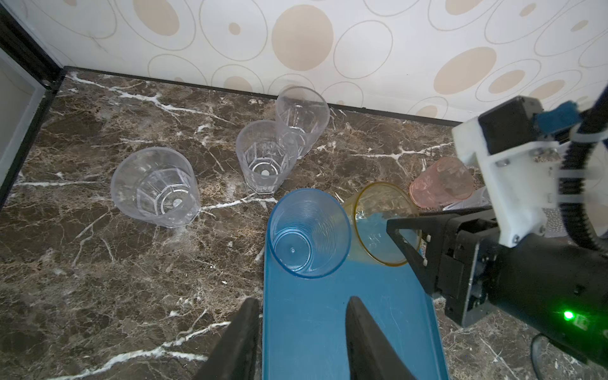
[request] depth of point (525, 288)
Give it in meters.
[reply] 0.134 m, roughly.
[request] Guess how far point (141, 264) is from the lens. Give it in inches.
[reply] Its depth is about 11.5 in.
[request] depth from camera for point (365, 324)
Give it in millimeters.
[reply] Roughly 76 mm from the viewpoint.
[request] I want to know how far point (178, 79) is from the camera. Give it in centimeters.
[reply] Somewhere near 41.6 cm.
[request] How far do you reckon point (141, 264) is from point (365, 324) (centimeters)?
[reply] Looks like 32.8 cm.
